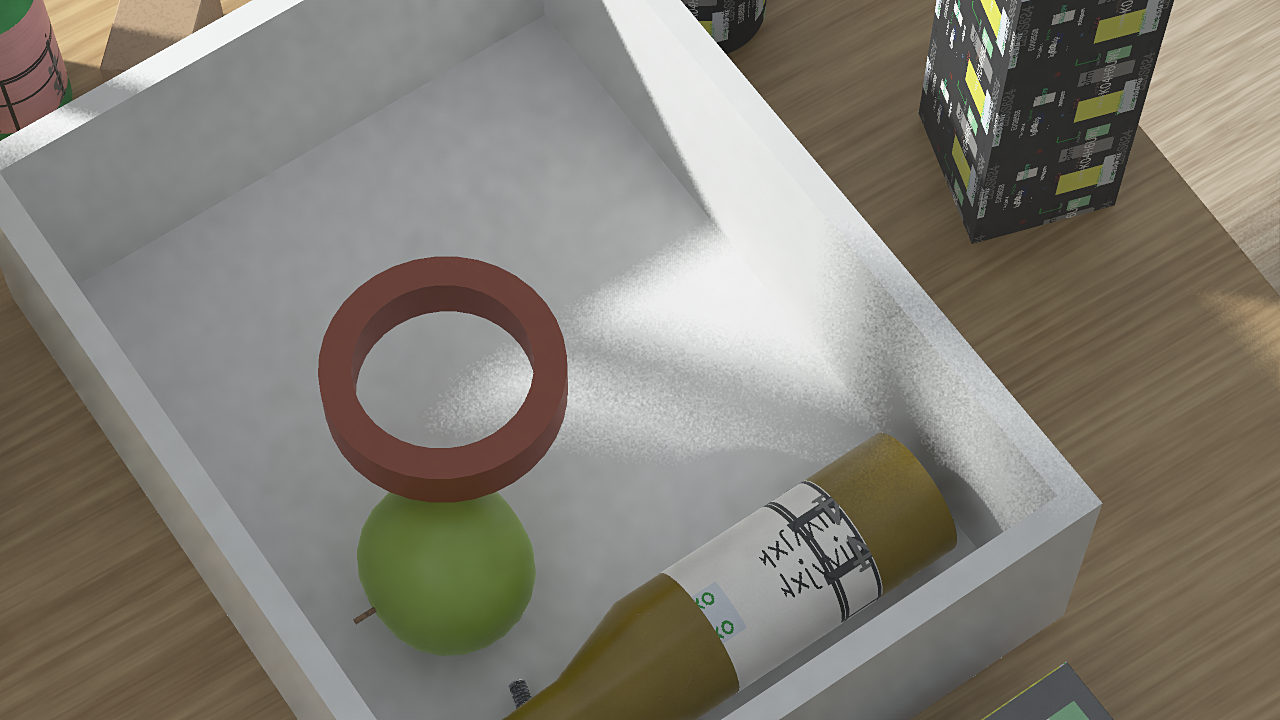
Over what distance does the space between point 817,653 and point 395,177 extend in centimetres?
30.6

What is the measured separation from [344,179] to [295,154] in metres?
0.026

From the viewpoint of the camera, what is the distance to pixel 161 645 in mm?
1258

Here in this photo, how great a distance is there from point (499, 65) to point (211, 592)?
0.973 feet

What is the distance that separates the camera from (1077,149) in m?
1.295

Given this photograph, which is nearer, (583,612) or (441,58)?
(583,612)

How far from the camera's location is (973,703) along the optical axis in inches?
49.04

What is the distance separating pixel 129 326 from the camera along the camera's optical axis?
132.6cm

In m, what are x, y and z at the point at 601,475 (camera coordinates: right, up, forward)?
(-0.017, -0.052, 1.291)

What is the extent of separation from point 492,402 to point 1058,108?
28.4 centimetres

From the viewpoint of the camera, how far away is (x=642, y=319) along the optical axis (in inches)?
52.23

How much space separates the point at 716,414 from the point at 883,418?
0.076 m

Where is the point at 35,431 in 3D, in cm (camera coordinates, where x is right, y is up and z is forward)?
(-27.3, -3.2, 130.5)

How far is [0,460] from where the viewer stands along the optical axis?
4.260 ft

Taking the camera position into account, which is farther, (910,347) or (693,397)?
(693,397)

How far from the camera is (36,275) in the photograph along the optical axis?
120.4 cm

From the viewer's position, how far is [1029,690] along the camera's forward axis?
120.0 cm

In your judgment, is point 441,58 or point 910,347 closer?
point 910,347

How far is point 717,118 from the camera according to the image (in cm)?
126.7

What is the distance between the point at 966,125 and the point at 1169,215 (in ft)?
0.396

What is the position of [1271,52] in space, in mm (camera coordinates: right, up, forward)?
(475, 231, 2179)
